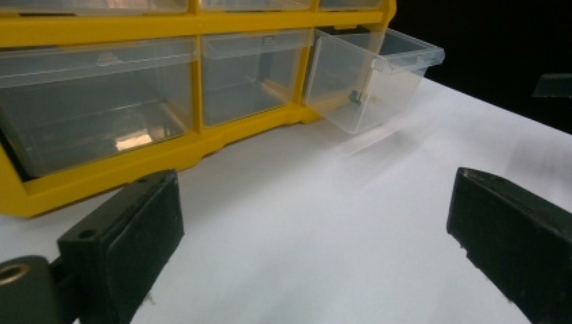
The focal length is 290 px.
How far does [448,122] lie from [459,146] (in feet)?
0.215

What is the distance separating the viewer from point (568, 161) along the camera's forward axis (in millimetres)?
379

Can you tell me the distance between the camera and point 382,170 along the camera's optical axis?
299 millimetres

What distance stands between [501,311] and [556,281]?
0.176m

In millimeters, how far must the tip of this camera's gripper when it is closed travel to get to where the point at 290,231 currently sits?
115

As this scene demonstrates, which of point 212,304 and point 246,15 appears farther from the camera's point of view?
point 246,15

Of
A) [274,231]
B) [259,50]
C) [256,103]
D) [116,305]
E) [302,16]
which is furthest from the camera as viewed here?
[256,103]

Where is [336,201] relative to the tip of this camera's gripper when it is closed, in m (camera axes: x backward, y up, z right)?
(-0.139, -0.027, 0.034)

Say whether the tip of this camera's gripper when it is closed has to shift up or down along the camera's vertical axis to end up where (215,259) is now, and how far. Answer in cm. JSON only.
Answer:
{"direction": "down", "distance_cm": 5.6}

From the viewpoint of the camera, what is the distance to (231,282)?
0.181 meters

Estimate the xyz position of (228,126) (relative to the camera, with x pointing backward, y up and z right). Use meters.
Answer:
(-0.275, 0.034, -0.053)

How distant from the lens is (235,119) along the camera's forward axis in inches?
11.08

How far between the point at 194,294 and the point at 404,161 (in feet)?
0.811

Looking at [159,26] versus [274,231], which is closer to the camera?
[159,26]

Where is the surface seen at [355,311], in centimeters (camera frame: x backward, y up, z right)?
(-18.0, -9.2, 4.3)

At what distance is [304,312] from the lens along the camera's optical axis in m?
0.174

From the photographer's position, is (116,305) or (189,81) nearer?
(116,305)

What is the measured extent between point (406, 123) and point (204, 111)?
272 millimetres

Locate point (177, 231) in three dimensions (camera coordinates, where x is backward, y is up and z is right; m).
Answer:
(-0.091, -0.021, -0.034)

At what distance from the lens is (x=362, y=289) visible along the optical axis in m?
0.192

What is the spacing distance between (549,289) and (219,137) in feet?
0.779

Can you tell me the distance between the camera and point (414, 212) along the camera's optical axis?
0.258 meters

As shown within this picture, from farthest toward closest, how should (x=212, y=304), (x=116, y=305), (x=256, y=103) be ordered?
(x=256, y=103) → (x=212, y=304) → (x=116, y=305)

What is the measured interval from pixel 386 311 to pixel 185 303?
123mm

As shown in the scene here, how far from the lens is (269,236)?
0.212m

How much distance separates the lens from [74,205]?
20.5cm

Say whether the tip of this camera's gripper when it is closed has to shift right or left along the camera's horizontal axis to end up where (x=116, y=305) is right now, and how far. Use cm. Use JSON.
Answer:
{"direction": "left", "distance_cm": 4.6}
